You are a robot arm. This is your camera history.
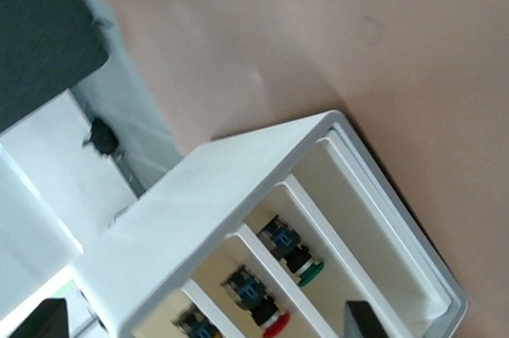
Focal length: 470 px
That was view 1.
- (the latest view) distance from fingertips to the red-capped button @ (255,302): 13.6 inches
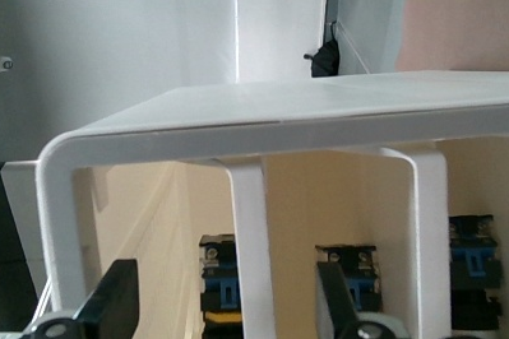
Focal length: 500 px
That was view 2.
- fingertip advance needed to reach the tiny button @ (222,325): 3.1 inches
